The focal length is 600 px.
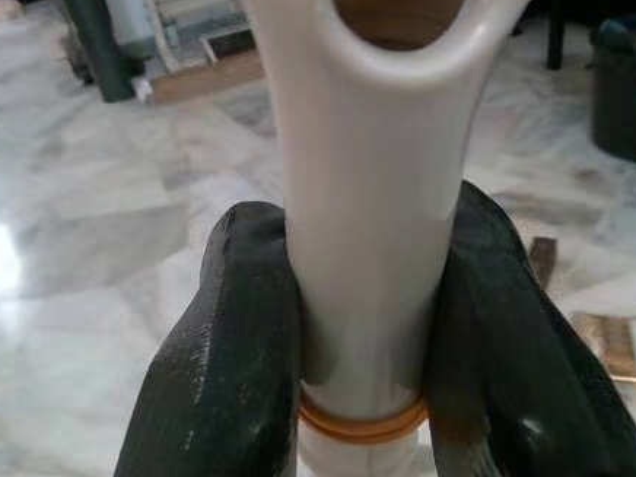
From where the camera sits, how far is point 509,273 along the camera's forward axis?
7.3cm

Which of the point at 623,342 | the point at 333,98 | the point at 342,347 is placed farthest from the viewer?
the point at 623,342

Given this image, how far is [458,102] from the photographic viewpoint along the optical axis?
0.059m

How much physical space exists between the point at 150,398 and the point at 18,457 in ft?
3.715

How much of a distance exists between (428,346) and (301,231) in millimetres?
27

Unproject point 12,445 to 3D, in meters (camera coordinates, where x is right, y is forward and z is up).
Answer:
(-0.526, 1.041, -0.355)

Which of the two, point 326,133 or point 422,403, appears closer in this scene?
point 326,133

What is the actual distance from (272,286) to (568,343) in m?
0.033

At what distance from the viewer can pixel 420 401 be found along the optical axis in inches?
3.62

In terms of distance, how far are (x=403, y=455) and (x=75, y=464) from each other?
3.398 feet

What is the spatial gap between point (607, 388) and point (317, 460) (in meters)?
0.054

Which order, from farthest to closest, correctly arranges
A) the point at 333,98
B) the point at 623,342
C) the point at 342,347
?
the point at 623,342 → the point at 342,347 → the point at 333,98

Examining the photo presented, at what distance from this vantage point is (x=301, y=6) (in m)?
0.059

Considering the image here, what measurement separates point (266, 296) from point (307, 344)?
1.6cm

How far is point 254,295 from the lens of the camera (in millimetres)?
69

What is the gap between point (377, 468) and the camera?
10.4 centimetres

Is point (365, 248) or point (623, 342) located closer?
point (365, 248)

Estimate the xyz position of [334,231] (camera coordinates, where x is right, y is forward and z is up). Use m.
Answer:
(0.002, 0.067, 0.001)

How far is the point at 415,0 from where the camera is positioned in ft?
0.210

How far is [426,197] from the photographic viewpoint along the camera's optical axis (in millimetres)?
64

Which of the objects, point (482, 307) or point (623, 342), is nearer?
point (482, 307)

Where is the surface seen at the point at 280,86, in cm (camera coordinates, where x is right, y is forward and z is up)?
(-0.4, 6.1, 1.6)

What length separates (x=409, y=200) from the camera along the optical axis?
0.064m
